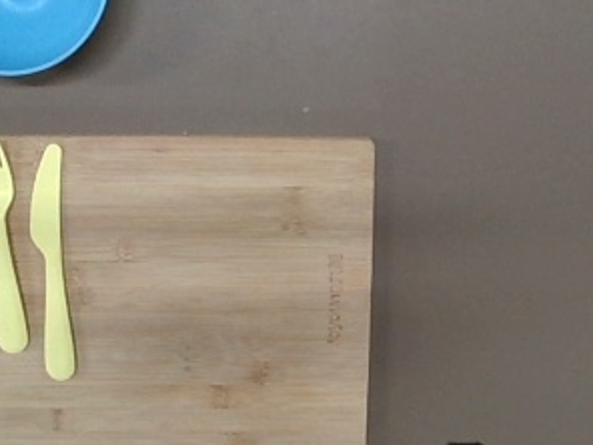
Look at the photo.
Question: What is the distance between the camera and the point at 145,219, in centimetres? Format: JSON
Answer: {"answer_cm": 55.7}

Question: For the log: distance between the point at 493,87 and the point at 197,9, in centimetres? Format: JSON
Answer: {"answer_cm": 22.0}

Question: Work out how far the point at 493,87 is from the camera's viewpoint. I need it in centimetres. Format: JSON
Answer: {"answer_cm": 56.1}

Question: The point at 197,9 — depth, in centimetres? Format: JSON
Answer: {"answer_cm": 53.9}

